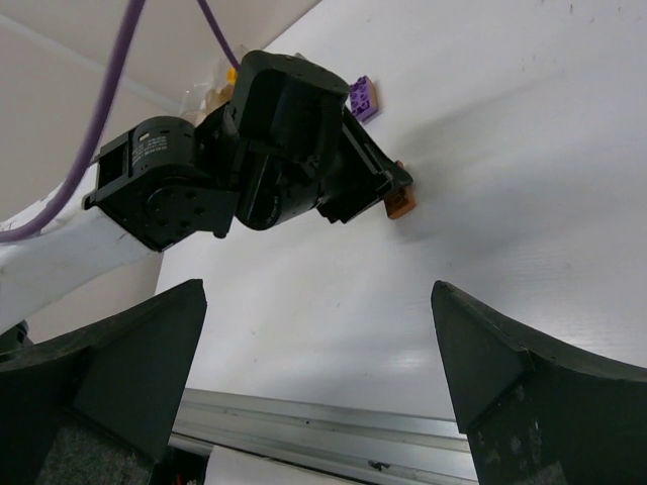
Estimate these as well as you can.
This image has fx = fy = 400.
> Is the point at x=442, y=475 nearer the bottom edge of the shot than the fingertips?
yes
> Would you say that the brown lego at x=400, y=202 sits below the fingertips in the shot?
no
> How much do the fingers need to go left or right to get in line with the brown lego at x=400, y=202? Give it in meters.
0.078 to the right
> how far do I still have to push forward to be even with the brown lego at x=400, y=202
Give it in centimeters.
22.5
